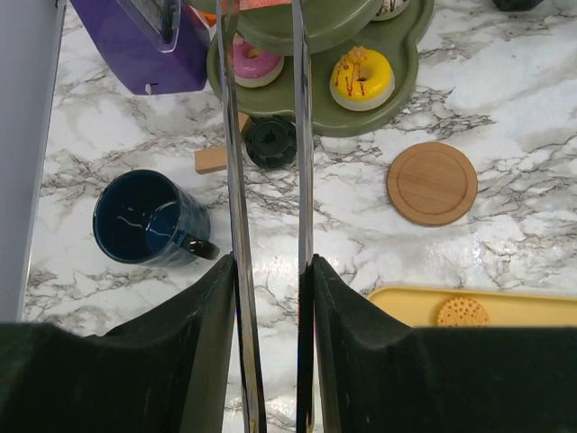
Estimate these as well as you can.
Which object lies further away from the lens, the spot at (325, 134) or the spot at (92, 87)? The spot at (92, 87).
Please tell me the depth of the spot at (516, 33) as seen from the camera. 15.4 inches.
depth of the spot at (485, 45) 15.5 inches.
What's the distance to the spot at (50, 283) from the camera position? 16.5 inches.
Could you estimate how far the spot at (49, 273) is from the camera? 16.6 inches.
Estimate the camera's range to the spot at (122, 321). 15.5 inches.
